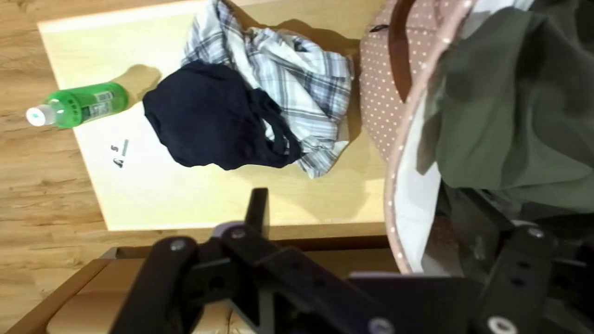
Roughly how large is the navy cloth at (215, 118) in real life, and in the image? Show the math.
Actual span: about 22.2 cm
Opposite edges: (184, 65), (243, 165)
Span in pixels = sqrt((243 - 184)^2 + (165 - 65)^2) = 116 px
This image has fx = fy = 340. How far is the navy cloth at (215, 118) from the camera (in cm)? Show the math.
Depth = focal length * actual span / span in pixels = 340 * 22.2 / 116 = 65.1 cm
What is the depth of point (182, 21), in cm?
66.2
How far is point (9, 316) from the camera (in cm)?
168.5
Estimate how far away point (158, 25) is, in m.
0.672
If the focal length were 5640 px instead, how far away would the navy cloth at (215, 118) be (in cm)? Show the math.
Depth = focal length * actual span / span in pixels = 5640 * 22.2 / 116 = 1079.4 cm
